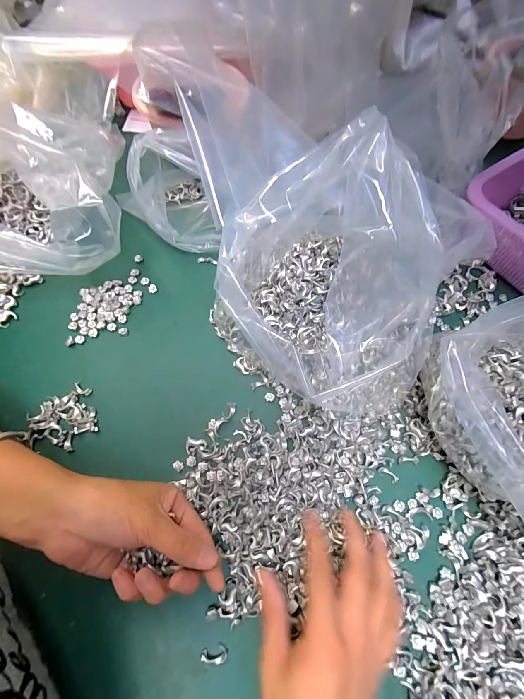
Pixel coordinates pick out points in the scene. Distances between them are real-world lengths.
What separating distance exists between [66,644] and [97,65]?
0.648 m

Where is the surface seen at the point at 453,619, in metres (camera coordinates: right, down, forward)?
(0.150, 0.212, 0.254)

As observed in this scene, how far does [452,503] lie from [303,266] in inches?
10.12

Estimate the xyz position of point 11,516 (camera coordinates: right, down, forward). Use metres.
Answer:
(-0.163, 0.109, 0.211)

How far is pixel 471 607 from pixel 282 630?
0.158 meters

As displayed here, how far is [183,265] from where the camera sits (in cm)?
40.7

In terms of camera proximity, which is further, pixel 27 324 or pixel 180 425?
pixel 27 324

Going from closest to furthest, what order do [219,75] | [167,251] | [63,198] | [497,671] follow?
[497,671] < [63,198] < [219,75] < [167,251]

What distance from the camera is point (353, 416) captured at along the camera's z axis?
0.320 metres

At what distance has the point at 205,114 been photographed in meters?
0.343

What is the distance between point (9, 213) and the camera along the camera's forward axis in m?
0.404

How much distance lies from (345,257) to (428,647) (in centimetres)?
33.9

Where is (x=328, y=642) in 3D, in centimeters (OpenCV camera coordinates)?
(4.1, 18.0, 19.8)

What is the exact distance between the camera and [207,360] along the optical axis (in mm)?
350

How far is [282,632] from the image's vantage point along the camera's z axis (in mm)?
218

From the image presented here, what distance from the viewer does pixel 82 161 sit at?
1.463 feet

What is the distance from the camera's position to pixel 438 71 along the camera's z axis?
36.8 centimetres

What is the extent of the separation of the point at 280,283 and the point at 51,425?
0.258 meters

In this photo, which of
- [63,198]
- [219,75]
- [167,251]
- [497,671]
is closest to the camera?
[497,671]

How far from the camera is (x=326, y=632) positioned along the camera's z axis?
203 mm

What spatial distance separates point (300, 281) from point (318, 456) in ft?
0.545

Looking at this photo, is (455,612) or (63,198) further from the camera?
(63,198)
